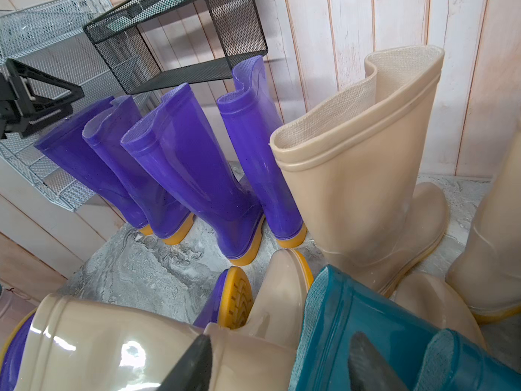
### With a tolerance of 2 cm, is the gripper pointed at the beige boot near (347, 152)? True or false?
False.

### lateral/vertical alignment correction for the purple boot near (247, 108)
4.1 cm left, 5.2 cm up.

### What's the z-distance of the purple boot near (247, 108) from the camera?
28.2 cm.

### The beige boot near (347, 152) — how far ahead of the fingertips along the approach axis?
11.5 cm.

